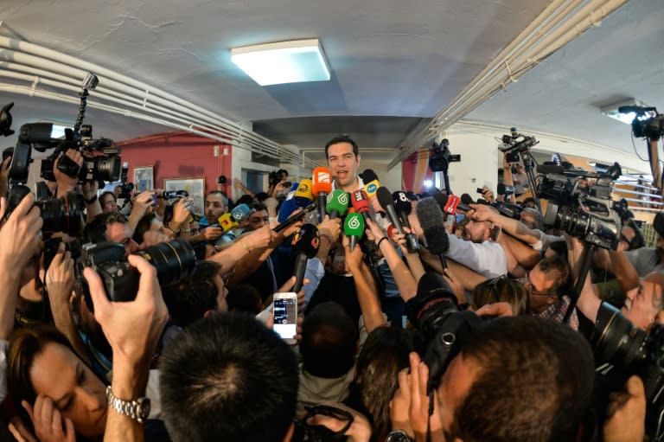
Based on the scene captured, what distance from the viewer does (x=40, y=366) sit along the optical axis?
858 millimetres

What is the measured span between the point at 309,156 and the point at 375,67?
6.34 meters

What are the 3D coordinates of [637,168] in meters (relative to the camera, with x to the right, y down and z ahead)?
(7.64, -1.32, 8.31)

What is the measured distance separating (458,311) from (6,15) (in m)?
3.61

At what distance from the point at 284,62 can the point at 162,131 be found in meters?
3.74

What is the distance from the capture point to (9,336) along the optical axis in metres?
0.93

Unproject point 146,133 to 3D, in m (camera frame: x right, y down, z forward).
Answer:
(-3.40, -1.60, 6.09)

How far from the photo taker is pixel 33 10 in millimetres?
2418

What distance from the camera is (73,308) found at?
121cm

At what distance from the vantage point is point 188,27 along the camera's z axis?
2.76 m

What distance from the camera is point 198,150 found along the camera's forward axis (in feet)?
19.8

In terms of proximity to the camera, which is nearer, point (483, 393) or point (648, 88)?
point (483, 393)

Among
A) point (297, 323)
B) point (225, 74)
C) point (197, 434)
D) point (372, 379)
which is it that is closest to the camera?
point (197, 434)

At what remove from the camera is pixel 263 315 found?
4.74 feet

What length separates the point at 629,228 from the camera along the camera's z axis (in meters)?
1.47

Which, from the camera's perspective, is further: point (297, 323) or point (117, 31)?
point (117, 31)

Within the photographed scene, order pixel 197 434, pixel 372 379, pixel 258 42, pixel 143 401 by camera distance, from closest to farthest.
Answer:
pixel 197 434 → pixel 143 401 → pixel 372 379 → pixel 258 42

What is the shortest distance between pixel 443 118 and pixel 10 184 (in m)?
4.71

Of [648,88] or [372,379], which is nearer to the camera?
[372,379]

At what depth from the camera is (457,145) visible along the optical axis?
19.2ft

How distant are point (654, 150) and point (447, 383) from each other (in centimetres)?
271

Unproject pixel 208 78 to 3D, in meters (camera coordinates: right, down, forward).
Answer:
(-1.42, -1.64, 3.82)

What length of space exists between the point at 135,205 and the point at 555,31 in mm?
3324
